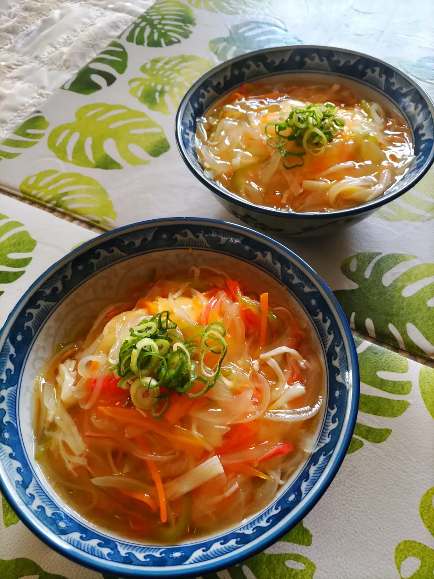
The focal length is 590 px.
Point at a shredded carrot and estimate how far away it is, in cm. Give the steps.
Location: (157, 428)
Endpoints: (99, 405), (203, 448)
Size in pixels = sqrt((203 - 99)^2 + (448 - 405)^2) = 113 px
Actual size ≈ 4.7 cm
Distance = focal length * actual size / size in pixels = 590 * 4.7 / 113 = 24.5 cm
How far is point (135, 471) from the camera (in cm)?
25.4
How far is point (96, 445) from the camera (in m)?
0.258
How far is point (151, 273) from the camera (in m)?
0.307
